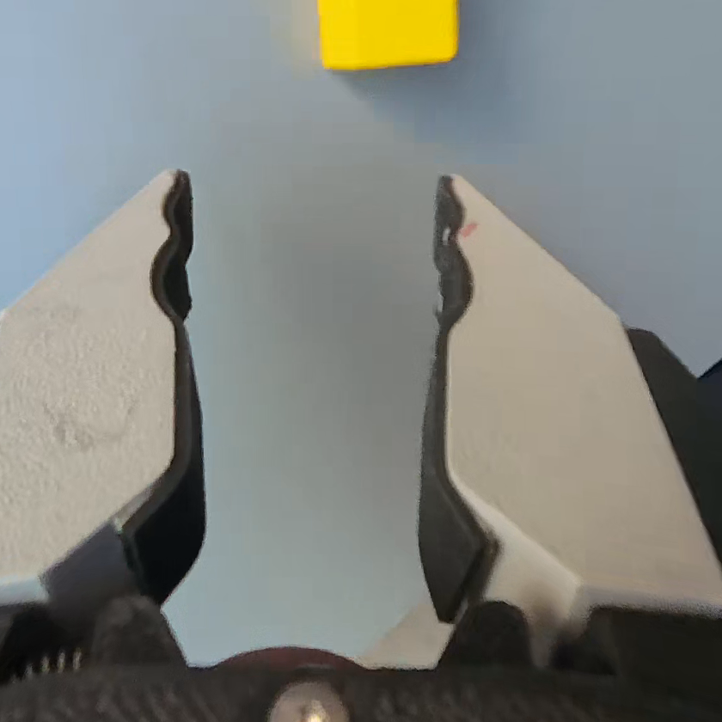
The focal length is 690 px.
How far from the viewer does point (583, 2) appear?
178mm

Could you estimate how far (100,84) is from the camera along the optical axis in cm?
15.0

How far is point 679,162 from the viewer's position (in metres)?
0.208

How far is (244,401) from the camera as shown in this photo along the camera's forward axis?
195mm

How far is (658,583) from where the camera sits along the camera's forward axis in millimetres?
69

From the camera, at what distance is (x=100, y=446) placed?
7.7 centimetres

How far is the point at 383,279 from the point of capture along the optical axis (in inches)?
7.62

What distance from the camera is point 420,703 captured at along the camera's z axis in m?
0.057

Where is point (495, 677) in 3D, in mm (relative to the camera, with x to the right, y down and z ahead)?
(10, 23, 58)

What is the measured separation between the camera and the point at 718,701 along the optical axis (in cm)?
6.2
